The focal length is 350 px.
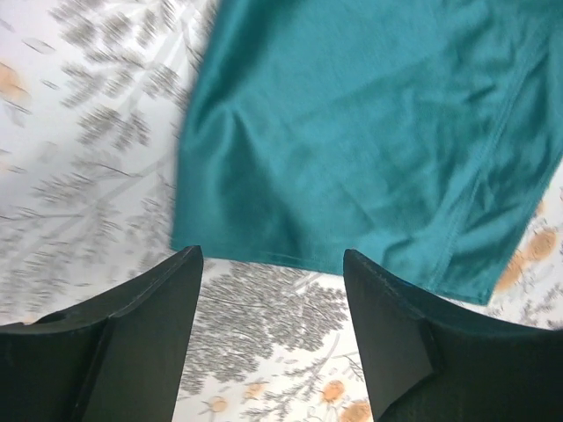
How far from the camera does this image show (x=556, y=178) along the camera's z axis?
0.888ft

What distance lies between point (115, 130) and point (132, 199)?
3.9cm

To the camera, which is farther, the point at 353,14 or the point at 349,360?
the point at 349,360

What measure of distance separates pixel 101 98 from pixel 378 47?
15.7 centimetres

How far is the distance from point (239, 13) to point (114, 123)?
8.8 centimetres

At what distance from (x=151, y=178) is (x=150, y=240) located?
38mm

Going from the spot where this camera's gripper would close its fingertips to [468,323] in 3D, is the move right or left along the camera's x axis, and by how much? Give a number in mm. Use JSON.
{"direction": "right", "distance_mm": 42}

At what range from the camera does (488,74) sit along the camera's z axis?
22.4cm

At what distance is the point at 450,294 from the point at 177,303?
239mm

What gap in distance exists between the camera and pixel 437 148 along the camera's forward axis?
23.4cm

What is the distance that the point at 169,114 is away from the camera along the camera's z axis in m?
0.19

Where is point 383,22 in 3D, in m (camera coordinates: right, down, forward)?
(0.063, -0.110, 0.196)

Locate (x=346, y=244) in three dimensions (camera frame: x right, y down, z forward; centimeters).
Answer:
(4.9, 2.1, 23.7)

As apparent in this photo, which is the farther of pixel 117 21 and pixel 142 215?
pixel 142 215

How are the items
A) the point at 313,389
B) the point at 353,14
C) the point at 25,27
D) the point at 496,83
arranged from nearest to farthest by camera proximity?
the point at 25,27 < the point at 353,14 < the point at 496,83 < the point at 313,389

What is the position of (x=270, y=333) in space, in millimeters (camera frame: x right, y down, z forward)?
(-3, 86, 247)

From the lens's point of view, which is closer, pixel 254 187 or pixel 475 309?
pixel 254 187

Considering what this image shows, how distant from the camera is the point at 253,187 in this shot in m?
0.20

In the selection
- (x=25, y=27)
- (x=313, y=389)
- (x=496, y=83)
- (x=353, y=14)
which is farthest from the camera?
(x=313, y=389)

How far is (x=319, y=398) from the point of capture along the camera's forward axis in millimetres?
279

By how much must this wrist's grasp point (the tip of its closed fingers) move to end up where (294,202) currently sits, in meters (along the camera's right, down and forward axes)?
(0.014, -0.025, 0.069)

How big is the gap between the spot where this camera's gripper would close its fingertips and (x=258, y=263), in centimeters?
8.0

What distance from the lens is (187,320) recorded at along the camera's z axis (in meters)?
0.13

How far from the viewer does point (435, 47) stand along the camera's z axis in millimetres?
210

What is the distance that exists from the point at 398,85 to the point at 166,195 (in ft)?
0.51

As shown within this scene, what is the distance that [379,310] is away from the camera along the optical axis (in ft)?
0.32

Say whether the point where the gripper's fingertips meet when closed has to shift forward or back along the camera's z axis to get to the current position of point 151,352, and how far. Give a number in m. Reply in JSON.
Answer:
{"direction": "back", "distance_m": 0.058}
